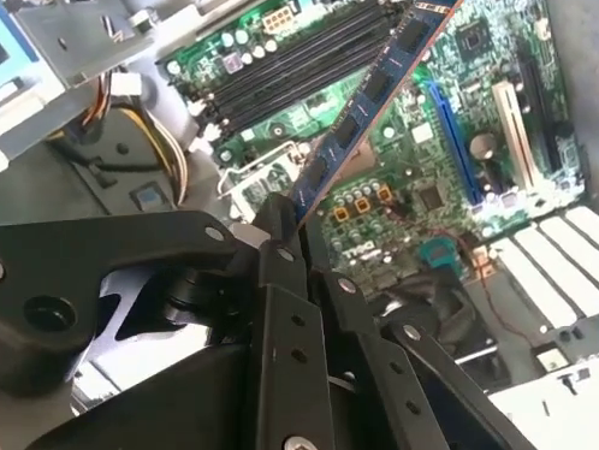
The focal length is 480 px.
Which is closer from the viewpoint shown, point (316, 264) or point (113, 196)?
point (316, 264)

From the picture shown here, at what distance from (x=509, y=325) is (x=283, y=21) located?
0.244 metres

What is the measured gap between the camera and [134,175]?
371 mm

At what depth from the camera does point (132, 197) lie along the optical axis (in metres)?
0.379

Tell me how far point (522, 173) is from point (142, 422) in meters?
0.363

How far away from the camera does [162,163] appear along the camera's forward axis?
0.356 meters

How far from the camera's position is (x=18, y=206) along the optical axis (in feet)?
0.891

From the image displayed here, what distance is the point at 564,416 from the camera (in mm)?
531

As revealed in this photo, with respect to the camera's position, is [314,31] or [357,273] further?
[357,273]

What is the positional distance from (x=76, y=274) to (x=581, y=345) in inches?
11.43

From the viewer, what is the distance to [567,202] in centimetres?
39.0

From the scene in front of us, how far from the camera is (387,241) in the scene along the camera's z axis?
1.305ft

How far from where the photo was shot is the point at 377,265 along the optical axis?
1.339 ft

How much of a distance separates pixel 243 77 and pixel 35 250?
27.3cm

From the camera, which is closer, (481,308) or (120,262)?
(120,262)

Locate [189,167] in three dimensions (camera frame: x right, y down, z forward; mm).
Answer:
(-86, -45, 369)

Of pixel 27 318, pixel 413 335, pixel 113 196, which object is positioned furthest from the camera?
pixel 113 196

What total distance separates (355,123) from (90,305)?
9.9 cm

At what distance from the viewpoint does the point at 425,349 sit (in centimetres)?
11.0

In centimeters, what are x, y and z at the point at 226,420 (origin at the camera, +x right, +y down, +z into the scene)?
(-1.1, 3.0, 7.0)

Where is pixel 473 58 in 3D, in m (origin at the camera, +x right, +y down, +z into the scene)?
(0.119, -0.114, 0.336)

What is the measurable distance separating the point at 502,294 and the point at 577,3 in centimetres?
18.8

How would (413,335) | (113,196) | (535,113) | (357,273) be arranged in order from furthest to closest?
(357,273) → (113,196) → (535,113) → (413,335)
